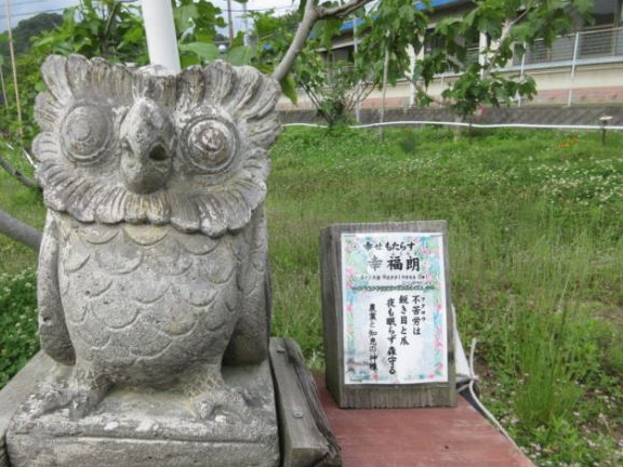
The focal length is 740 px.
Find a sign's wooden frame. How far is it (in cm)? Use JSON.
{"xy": [337, 327], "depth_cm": 90.2}
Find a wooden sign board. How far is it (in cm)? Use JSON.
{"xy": [387, 315], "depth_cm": 90.2}
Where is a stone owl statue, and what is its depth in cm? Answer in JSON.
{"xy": [150, 272], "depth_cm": 74.5}
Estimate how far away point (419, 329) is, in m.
0.90
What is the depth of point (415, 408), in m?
0.90
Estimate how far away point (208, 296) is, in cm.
75.4
